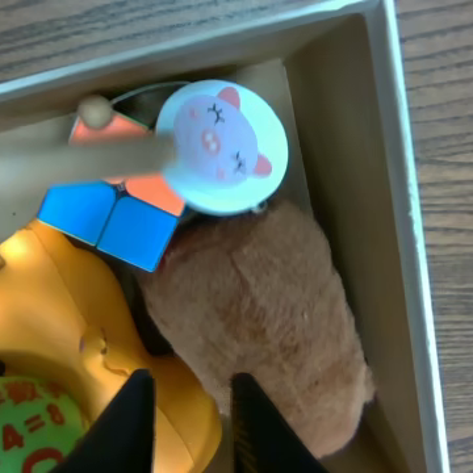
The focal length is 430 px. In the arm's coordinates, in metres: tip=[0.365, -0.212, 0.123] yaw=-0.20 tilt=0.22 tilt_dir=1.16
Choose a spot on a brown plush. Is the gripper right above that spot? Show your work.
Brown plush: pixel (245, 300)
Going straight down, the gripper lands at: (185, 291)
Error right in the picture ≈ 0.020 m
Error up in the picture ≈ 0.000 m
Picture right, in the arm's axes = (cos(yaw), sin(yaw)) = (cos(-0.20), sin(-0.20)) = (0.980, -0.199)
Picture up, in the arm's axes = (-sin(yaw), cos(yaw)) = (0.199, 0.980)
Move = error right · picture right + error up · picture up = 0.020 · (0.980, -0.199) + 0.000 · (0.199, 0.980) = (0.020, -0.004) m
Goal = tip + move = (0.365, -0.212) + (0.020, -0.004) = (0.385, -0.216) m
Distance to move = √(0.020² + (-0.004)²) = 0.02040 m
Lined up (within 0.02 m)? 0.02040 ≥ 0.02, so no
